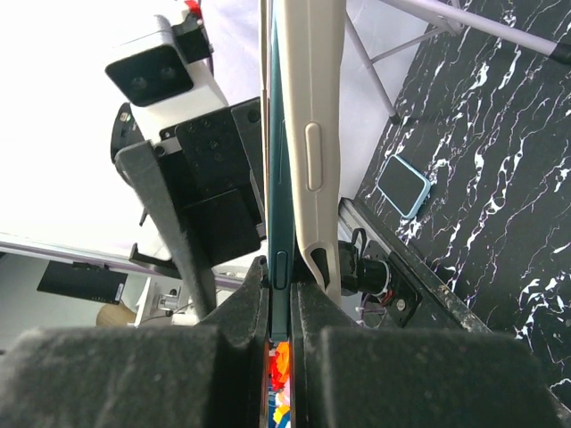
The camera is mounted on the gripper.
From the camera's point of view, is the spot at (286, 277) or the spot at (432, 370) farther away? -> the spot at (286, 277)
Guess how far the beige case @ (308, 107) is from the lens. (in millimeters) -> 81 mm
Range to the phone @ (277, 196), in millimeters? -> 101 mm
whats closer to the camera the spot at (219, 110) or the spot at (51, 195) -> the spot at (219, 110)
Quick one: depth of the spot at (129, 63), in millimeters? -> 183 mm
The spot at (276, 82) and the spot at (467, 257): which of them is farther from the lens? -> the spot at (467, 257)
